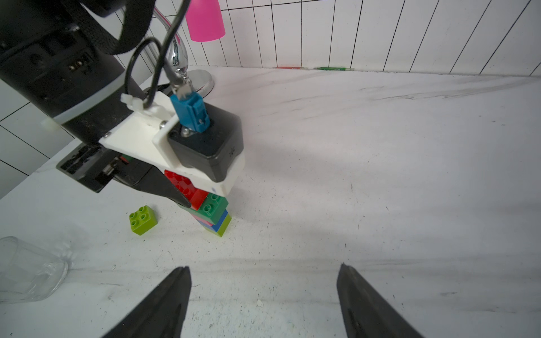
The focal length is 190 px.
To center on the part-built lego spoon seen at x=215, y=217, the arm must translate left.
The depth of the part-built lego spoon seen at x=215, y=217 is twenty-four centimetres.
